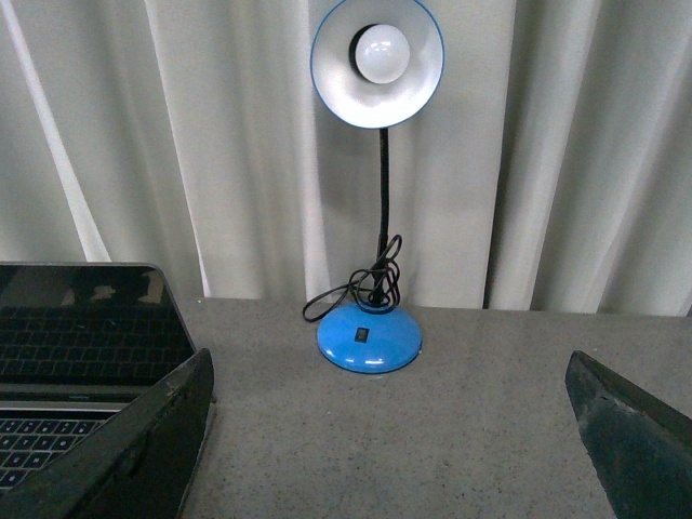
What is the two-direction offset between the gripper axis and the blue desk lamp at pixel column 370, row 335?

0.8 inches right / 10.8 inches down

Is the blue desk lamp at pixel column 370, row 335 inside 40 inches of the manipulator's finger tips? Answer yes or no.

Yes

